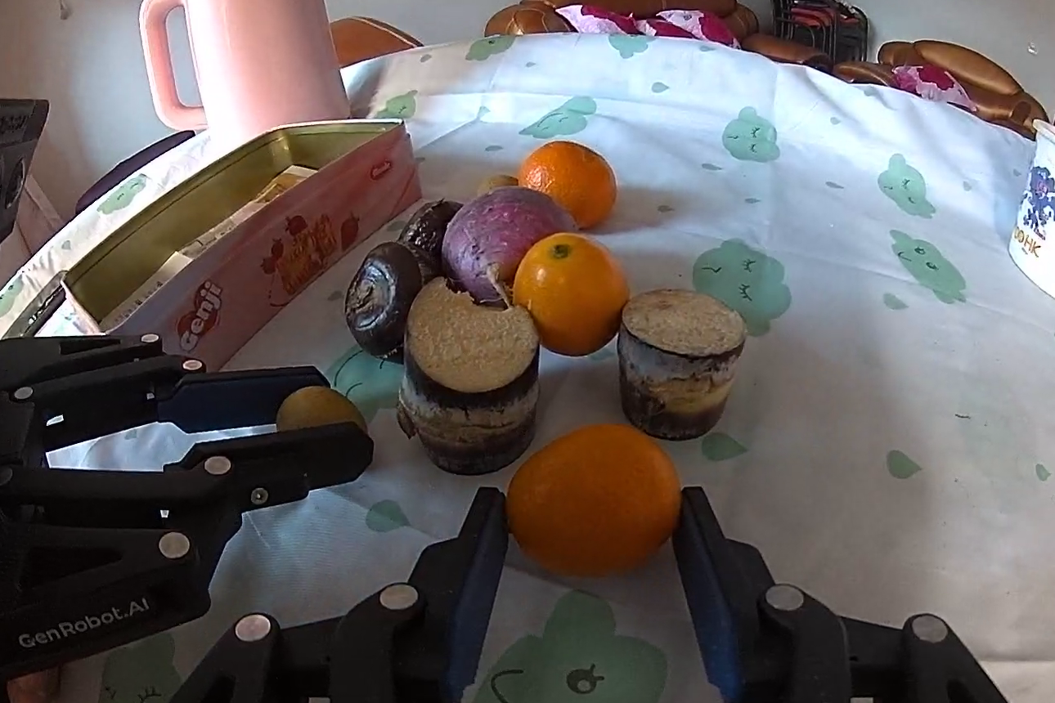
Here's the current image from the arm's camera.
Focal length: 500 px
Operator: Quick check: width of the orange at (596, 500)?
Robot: That'd be about 0.038 m.
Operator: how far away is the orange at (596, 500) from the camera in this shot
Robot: Close to 0.100 m.
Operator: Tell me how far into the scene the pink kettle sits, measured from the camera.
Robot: Estimated at 0.292 m.
